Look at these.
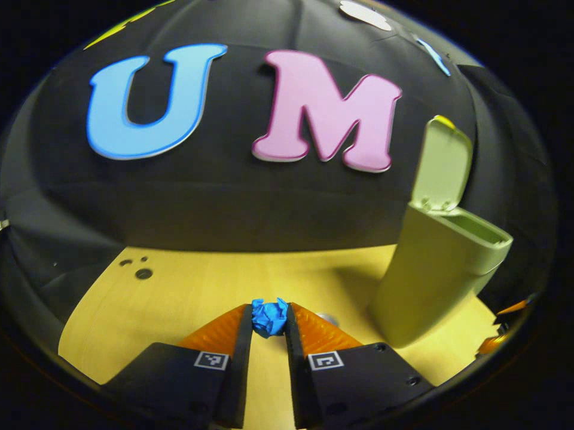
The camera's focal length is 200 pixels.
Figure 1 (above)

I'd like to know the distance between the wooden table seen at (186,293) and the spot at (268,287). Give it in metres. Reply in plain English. The distance is about 0.198 metres.
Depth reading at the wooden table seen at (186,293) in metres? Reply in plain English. About 0.370 metres.
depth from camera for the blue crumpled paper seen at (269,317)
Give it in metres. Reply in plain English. 0.112 metres or so.
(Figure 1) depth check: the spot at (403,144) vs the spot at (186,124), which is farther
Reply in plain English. The spot at (403,144).
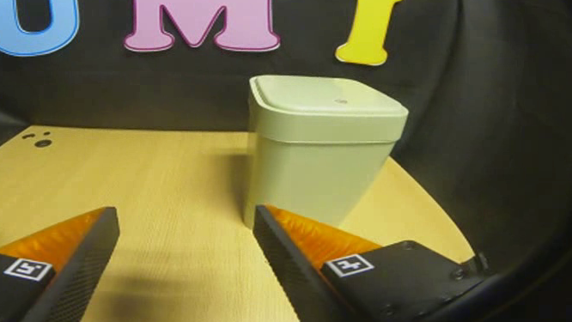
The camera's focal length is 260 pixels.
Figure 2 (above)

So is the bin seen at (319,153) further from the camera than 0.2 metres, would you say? yes
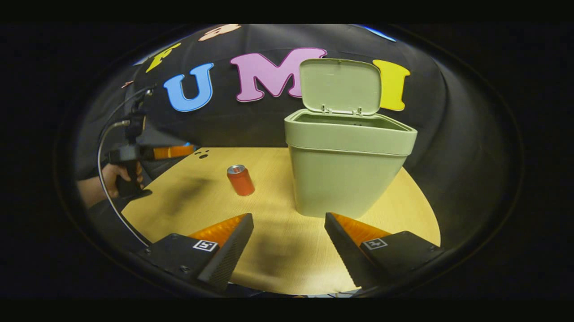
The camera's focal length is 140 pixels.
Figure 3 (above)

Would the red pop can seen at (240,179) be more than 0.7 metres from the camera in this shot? no
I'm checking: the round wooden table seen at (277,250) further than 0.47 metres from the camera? no
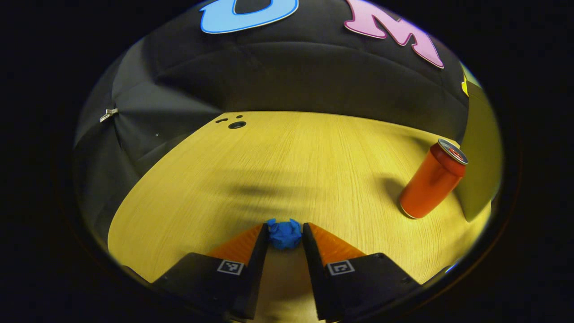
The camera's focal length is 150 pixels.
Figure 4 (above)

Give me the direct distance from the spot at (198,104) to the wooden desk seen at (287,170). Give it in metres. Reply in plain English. approx 0.474 metres
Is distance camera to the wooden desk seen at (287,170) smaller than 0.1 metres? no
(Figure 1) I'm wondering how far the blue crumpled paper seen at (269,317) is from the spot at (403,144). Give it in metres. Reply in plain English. Close to 0.521 metres.
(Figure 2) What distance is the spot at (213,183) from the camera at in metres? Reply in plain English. Estimated at 0.582 metres.
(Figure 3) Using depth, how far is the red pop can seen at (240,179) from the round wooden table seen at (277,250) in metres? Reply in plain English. About 0.245 metres, straight-line.
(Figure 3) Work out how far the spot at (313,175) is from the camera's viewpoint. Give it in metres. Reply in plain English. It's 0.227 metres away.
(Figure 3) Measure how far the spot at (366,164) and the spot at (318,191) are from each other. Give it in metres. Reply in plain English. approx 0.108 metres
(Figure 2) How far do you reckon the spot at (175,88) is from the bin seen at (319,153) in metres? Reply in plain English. Around 0.458 metres.
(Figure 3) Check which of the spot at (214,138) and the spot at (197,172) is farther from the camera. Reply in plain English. The spot at (214,138) is farther.
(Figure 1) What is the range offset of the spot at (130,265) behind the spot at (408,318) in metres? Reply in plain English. The spot at (130,265) is farther by 0.176 metres.
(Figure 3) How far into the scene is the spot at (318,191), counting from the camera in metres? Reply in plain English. Estimated at 0.252 metres.
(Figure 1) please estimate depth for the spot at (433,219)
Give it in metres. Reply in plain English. It's 0.219 metres away.
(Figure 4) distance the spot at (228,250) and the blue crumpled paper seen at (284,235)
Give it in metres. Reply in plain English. That's roughly 0.059 metres.
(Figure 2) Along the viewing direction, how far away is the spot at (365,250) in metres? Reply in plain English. The depth is 0.108 metres.
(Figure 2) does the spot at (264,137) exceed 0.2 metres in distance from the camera yes
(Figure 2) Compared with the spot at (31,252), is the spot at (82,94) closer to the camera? no
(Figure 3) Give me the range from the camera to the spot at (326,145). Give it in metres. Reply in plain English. The spot at (326,145) sits about 0.180 metres away.
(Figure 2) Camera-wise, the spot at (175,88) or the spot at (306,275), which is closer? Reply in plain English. The spot at (306,275) is closer.
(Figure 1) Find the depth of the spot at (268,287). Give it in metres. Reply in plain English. Close to 0.434 metres.
